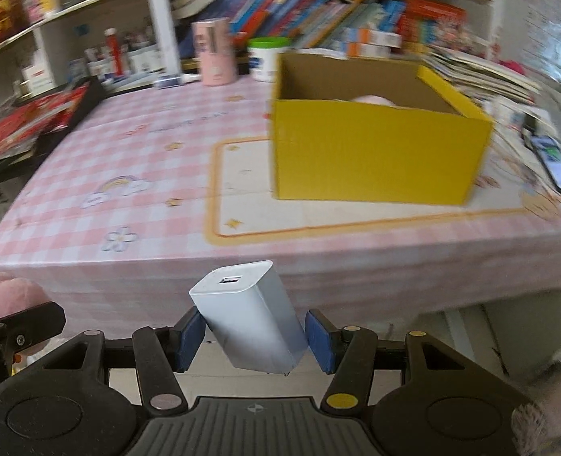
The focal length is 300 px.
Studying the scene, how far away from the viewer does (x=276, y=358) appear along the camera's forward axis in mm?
117

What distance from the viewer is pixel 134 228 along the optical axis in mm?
302

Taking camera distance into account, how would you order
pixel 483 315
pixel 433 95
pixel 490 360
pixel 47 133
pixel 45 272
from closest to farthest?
1. pixel 45 272
2. pixel 433 95
3. pixel 47 133
4. pixel 490 360
5. pixel 483 315

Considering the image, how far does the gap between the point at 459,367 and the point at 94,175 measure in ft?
1.557

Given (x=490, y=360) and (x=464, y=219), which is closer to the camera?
(x=464, y=219)

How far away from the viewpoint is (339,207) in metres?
0.322

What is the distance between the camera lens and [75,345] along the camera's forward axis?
2.65 inches

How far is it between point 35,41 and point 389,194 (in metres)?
1.288

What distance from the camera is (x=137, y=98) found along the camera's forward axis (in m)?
0.620

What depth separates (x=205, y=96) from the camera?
0.580 meters

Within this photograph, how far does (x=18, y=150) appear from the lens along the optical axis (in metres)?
0.393

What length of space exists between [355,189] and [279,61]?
0.666 ft

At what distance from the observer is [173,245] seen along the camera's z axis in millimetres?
285

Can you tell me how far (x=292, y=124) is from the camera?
0.264 metres

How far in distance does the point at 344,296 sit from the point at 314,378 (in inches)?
25.69

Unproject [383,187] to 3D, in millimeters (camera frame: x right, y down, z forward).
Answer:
(112, -44, 311)

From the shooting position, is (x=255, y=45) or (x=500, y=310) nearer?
(x=255, y=45)

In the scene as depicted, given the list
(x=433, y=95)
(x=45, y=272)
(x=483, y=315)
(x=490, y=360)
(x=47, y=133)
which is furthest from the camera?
(x=483, y=315)

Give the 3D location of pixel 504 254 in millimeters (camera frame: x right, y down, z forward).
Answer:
(295, 29, 311)

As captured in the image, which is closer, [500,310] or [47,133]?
[47,133]

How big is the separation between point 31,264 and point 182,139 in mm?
292

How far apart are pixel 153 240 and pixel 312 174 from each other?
0.580ft

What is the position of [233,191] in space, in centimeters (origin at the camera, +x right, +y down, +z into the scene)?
(-5.4, -4.2, 34.2)
